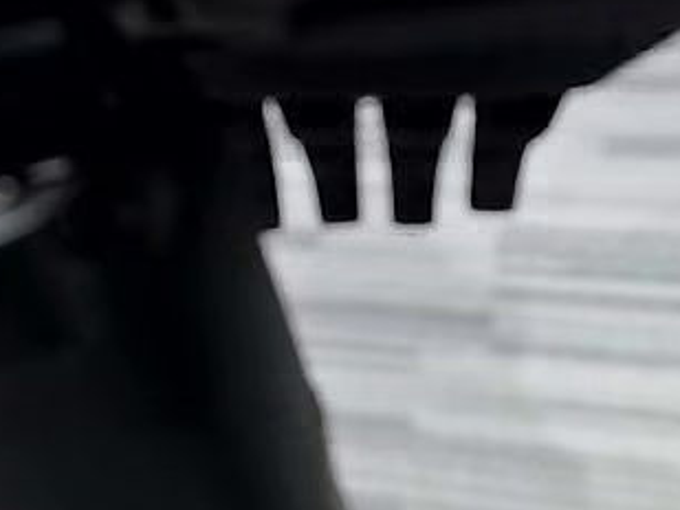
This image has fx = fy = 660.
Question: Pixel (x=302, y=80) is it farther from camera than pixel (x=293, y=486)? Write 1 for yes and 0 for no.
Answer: 0

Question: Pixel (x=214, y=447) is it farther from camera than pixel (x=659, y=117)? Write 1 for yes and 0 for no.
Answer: 0

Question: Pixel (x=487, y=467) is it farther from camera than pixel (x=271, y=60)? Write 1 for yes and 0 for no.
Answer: 1

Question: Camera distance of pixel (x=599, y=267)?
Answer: approx. 60.3 cm

